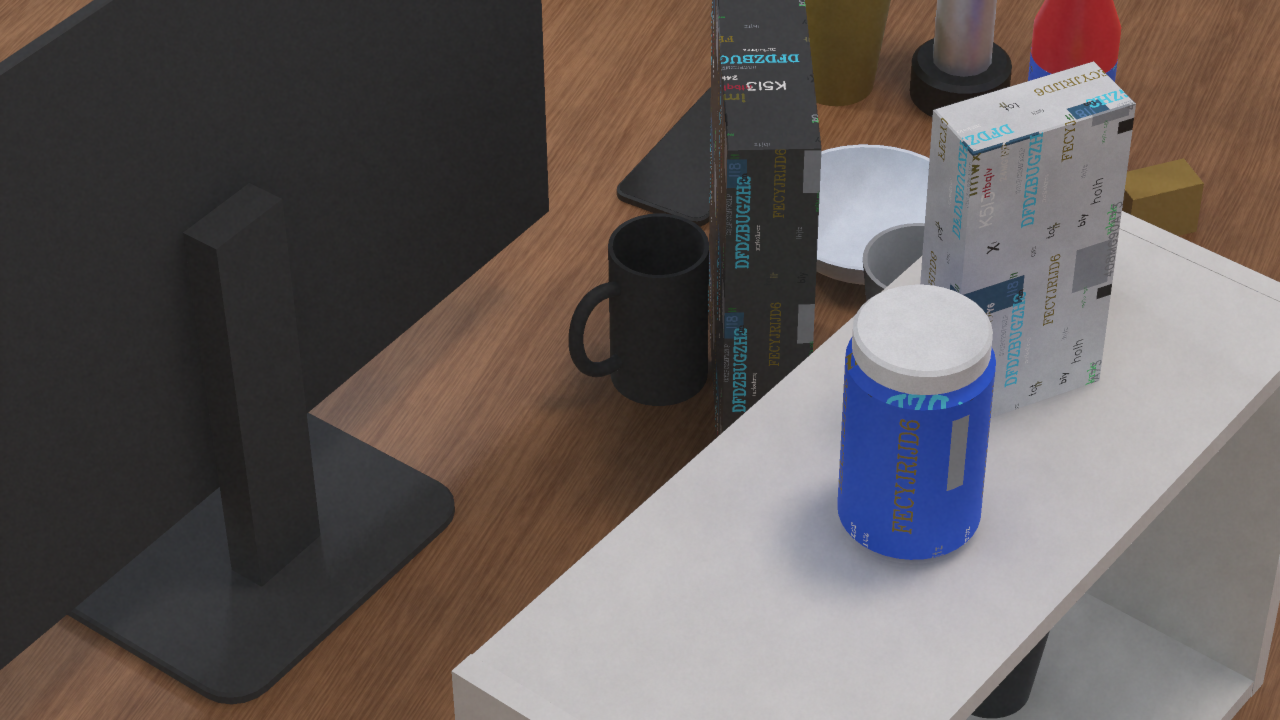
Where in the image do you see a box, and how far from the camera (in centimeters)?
(1032, 223), 141.3 centimeters

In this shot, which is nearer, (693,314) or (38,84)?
(38,84)

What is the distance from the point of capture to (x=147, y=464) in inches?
66.80

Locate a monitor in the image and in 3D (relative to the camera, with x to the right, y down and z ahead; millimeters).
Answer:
[236,305], at (-229, -31, 1659)

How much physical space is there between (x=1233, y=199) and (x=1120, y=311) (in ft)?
1.88

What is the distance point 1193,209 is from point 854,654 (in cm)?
77.6

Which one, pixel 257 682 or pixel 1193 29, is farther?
pixel 1193 29

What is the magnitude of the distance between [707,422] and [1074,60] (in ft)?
1.18

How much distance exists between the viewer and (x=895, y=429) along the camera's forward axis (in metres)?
1.36

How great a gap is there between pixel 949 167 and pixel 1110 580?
1.505ft

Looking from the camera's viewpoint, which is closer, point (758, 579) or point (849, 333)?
point (758, 579)

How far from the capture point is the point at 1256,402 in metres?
1.51

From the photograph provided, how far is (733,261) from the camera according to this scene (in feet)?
5.61

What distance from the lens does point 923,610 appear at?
1.39 metres

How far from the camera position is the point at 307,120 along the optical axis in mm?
1691

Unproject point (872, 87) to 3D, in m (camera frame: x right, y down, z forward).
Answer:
(0.174, -0.204, 2.190)

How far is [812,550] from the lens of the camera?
1.42 m

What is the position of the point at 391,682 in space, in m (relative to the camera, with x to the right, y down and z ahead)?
(-0.149, 0.193, 1.756)

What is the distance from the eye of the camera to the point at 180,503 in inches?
68.53
